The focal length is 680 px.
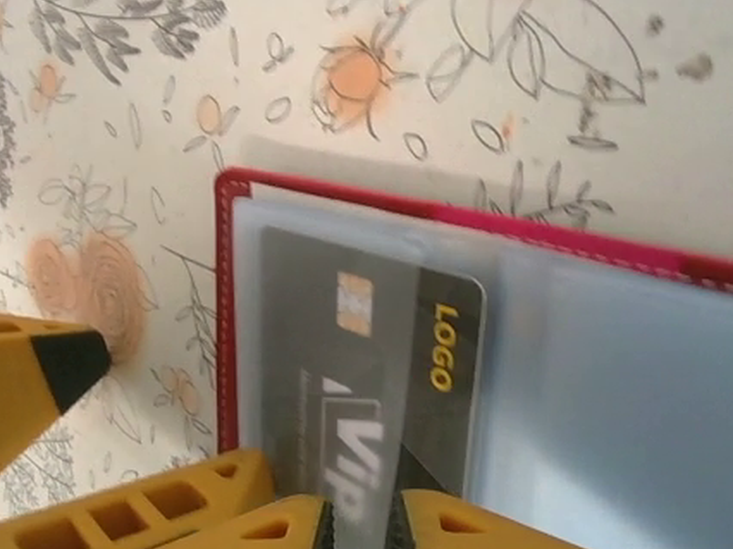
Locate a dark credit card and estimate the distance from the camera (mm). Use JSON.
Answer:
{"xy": [375, 370], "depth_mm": 126}

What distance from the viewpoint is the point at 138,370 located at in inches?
8.11

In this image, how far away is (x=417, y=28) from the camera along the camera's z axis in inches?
4.99

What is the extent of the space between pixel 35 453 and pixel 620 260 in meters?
0.246

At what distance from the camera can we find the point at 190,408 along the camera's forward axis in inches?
7.46

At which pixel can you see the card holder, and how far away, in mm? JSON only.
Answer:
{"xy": [701, 388], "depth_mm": 97}

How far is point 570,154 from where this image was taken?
4.32 inches

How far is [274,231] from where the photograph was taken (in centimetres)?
13.8

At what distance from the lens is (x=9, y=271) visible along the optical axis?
26.3cm

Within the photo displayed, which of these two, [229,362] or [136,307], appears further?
[136,307]

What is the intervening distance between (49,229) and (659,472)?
0.210 metres

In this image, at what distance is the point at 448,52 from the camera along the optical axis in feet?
0.403

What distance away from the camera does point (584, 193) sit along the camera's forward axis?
10.9 centimetres

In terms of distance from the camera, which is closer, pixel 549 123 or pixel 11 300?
pixel 549 123

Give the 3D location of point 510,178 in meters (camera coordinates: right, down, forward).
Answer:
(0.025, -0.017, 0.117)

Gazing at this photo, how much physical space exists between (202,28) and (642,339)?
0.128m

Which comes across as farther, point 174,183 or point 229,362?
point 174,183

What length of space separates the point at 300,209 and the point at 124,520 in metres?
0.067

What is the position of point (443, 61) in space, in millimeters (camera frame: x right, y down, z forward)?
(14, -39, 124)
